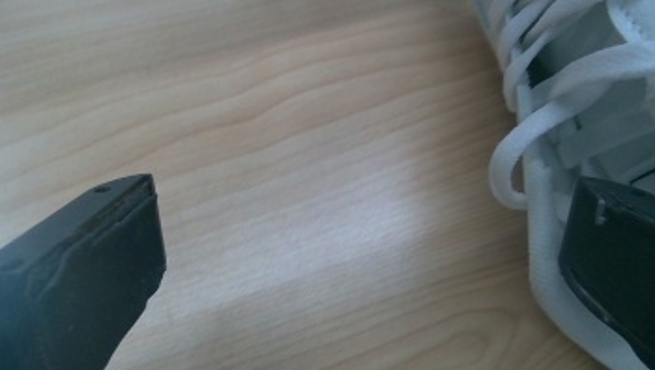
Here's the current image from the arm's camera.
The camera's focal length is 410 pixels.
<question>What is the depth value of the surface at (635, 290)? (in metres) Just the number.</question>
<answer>0.067</answer>
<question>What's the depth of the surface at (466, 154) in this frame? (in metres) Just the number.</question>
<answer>0.168</answer>
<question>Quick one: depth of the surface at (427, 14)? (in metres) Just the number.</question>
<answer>0.207</answer>
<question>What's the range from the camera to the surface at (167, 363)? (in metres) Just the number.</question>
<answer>0.125</answer>
